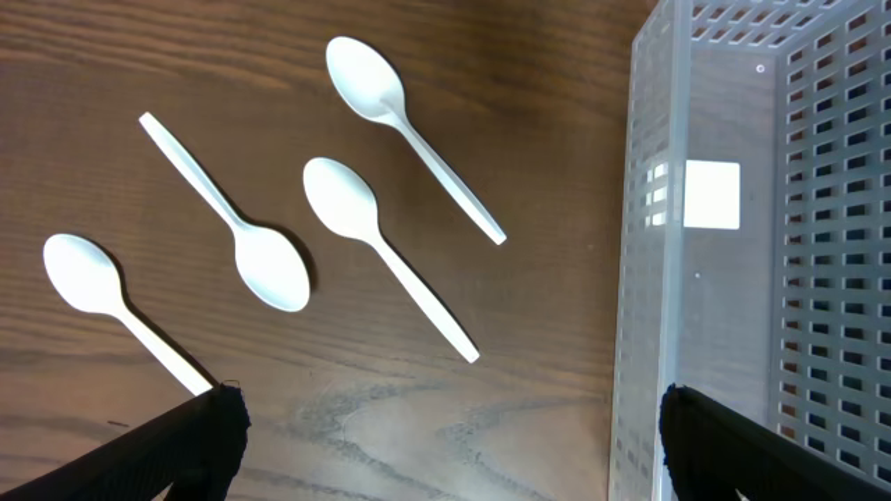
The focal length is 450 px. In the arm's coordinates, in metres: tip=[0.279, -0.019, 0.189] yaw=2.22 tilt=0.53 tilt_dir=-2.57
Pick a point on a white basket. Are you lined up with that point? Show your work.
White basket: at (756, 283)
Spot straight below the gripper: (434, 325)
Gap right in the picture ≈ 0.215 m
Gap up in the picture ≈ 0.028 m
Picture right, in the arm's axes = (cos(yaw), sin(yaw)) = (cos(2.22), sin(2.22)) = (-0.605, 0.797)
Picture up, in the arm's axes = (-sin(yaw), cos(yaw)) = (-0.797, -0.605)
Move = gap right × picture right + gap up × picture up = 0.215 × (-0.605, 0.797) + 0.028 × (-0.797, -0.605) = (-0.152, 0.154) m
Goal = tip + move = (0.279, -0.019) + (-0.152, 0.154) = (0.127, 0.135) m
Distance to move = √((-0.152)² + 0.154²) = 0.216 m
Lined up (within 0.02 m)? 0.216 ≥ 0.02, so no
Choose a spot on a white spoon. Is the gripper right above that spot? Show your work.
White spoon: at (81, 270)
Spot straight below the gripper: (434, 325)
Gap right in the picture ≈ -0.228 m
Gap up in the picture ≈ 0.034 m
Picture right, in the arm's axes = (cos(yaw), sin(yaw)) = (cos(2.22), sin(2.22)) = (-0.605, 0.797)
Picture up, in the arm's axes = (-sin(yaw), cos(yaw)) = (-0.797, -0.605)
Move = gap right × picture right + gap up × picture up = -0.228 × (-0.605, 0.797) + 0.034 × (-0.797, -0.605) = (0.111, -0.202) m
Goal = tip + move = (0.279, -0.019) + (0.111, -0.202) = (0.390, -0.221) m
Distance to move = √(0.111² + (-0.202)²) = 0.230 m
Lined up (within 0.02 m)? 0.230 ≥ 0.02, so no
